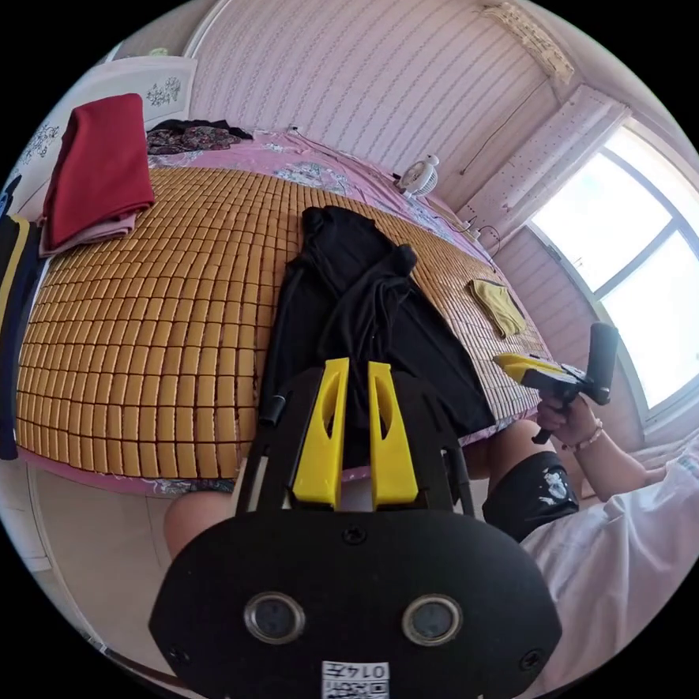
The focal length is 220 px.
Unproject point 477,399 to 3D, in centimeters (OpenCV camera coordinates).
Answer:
(31.2, 12.0, 47.9)

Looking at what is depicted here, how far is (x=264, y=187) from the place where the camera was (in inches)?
24.73

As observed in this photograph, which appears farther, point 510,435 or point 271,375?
point 510,435

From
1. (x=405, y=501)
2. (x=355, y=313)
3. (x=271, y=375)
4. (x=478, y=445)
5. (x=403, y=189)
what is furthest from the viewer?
(x=403, y=189)

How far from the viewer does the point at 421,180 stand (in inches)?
45.82

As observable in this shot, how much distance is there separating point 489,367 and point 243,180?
41.12 inches

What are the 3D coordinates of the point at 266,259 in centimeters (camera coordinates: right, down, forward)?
(-18.1, -19.6, 44.7)

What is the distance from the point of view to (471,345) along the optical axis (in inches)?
24.40

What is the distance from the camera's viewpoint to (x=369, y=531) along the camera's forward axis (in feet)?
0.147

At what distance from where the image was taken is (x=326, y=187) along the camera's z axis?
0.840 m

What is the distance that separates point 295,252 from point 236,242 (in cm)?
14.3

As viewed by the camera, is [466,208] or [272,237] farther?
[466,208]

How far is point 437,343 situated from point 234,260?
0.505m

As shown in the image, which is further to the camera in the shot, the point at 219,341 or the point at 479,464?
the point at 479,464

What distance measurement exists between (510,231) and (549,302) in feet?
2.635

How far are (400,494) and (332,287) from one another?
440 mm

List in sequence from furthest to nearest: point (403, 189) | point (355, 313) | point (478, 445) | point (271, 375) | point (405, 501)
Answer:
1. point (403, 189)
2. point (478, 445)
3. point (355, 313)
4. point (271, 375)
5. point (405, 501)

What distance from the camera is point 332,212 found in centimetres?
64.1

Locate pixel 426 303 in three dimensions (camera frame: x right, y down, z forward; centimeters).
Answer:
(21.2, -12.9, 58.9)

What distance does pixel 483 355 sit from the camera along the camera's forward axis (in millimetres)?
630

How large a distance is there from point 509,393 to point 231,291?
80.3 centimetres

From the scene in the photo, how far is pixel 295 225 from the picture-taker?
0.564 m

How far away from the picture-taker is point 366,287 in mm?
507
